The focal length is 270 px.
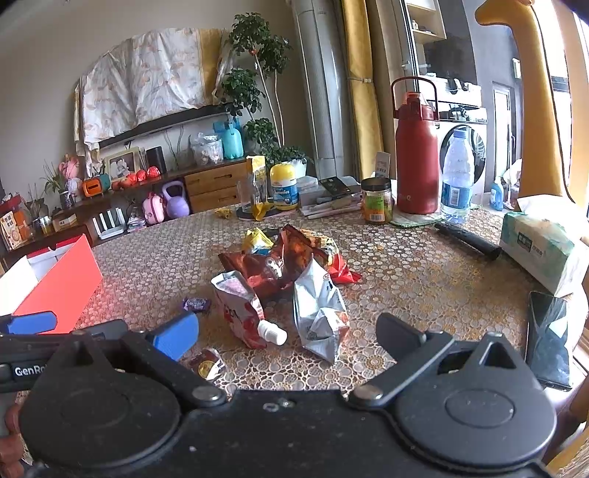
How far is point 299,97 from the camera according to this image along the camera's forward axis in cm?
167.9

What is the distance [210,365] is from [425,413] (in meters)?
0.233

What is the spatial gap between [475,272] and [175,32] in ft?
6.825

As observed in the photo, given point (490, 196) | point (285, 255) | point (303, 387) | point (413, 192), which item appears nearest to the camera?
point (303, 387)

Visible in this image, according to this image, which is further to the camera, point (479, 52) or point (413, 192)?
point (479, 52)

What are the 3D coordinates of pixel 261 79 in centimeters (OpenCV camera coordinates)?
(-18.6, -113.4, 155.9)

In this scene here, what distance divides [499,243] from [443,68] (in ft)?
7.112

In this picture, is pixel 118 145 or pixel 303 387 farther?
pixel 118 145

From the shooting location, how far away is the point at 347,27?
46.52 inches

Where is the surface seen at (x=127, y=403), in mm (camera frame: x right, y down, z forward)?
(-37, 35, 47)

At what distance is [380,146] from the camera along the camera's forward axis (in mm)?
1545

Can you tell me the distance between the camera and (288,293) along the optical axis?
0.369 meters

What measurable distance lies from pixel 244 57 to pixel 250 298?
1.843 metres

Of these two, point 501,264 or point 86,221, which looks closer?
point 501,264

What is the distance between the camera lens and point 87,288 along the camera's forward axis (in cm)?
41.3

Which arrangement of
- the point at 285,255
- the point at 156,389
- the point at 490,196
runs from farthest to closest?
1. the point at 490,196
2. the point at 285,255
3. the point at 156,389

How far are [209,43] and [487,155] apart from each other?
7.332 feet

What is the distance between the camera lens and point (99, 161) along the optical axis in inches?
64.32

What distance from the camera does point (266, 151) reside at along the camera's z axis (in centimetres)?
169.2

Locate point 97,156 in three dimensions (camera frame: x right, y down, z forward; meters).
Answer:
(-1.400, -0.690, 1.557)

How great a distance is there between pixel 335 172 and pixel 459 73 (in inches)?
54.51

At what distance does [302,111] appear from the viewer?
1723mm

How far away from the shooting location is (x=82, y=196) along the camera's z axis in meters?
1.655
